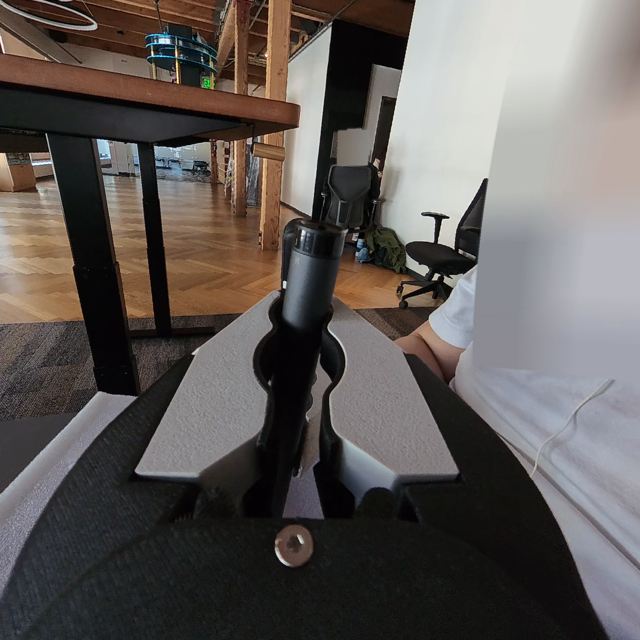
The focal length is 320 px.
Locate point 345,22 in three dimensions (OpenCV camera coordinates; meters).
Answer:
(0.372, -4.556, 4.987)

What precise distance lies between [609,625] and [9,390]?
5.978 ft

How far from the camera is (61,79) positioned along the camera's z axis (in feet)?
1.42

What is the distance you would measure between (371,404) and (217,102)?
58.8cm

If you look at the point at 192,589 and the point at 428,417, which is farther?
the point at 428,417

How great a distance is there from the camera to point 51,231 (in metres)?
3.43

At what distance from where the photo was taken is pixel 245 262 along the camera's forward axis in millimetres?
3237

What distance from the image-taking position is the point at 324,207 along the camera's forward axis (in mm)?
4047

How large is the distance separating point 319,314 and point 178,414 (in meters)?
0.05

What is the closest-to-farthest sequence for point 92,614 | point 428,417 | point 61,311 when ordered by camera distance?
point 92,614 < point 428,417 < point 61,311

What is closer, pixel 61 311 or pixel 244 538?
pixel 244 538

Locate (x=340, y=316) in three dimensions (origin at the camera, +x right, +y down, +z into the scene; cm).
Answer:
(0.7, -0.1, 11.3)

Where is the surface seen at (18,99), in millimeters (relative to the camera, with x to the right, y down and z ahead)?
(-437, -318, 445)

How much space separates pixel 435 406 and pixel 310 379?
5.2 centimetres

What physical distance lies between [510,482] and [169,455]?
2.70 inches

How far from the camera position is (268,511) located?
14.4 centimetres

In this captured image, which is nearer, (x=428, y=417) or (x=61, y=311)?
(x=428, y=417)

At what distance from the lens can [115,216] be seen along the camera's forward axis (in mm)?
4462

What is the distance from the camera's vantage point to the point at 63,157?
0.52 meters

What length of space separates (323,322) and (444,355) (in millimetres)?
366

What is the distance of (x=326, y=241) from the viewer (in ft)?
0.32

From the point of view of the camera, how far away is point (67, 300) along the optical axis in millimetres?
2037

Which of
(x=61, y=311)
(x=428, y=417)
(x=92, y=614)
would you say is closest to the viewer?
(x=92, y=614)
